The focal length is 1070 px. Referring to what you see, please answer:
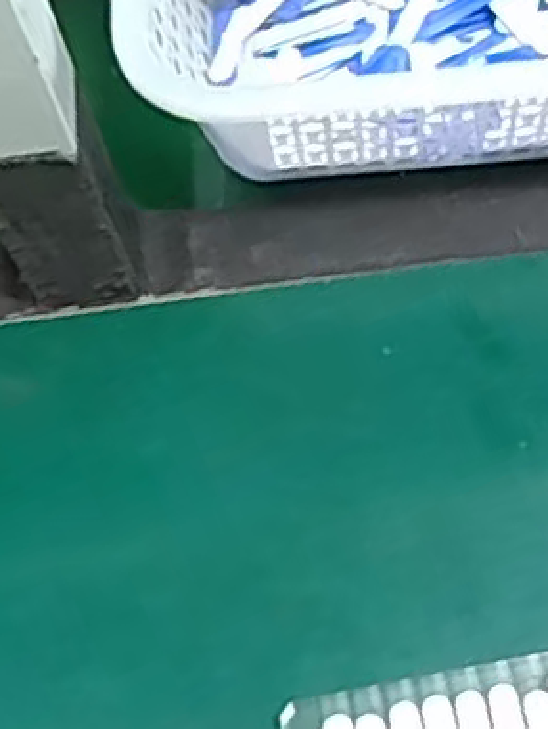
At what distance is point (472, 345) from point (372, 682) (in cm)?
14.8

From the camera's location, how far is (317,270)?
0.473 metres

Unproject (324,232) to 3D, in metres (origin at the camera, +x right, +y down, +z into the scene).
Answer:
(0.023, -0.057, 0.481)

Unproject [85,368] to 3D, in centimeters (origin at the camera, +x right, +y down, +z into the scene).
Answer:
(-7.7, 0.3, 45.8)

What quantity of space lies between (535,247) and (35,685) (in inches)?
10.70

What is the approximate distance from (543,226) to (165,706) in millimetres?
256

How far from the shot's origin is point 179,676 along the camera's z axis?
392mm

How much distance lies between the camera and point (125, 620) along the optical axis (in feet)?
1.325

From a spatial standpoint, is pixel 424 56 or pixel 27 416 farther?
pixel 424 56

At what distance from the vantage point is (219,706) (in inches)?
15.12

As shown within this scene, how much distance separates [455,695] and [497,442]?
10.6cm

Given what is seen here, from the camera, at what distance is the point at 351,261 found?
1.550 ft

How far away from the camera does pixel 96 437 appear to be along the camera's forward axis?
44.1 cm

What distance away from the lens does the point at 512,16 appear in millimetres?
498

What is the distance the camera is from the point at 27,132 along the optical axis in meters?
0.386

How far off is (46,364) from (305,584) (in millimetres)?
146

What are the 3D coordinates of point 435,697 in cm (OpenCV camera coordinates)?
(5.7, 11.9, 36.7)

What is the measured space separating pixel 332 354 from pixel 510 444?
8.4cm

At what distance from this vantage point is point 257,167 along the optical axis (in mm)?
479
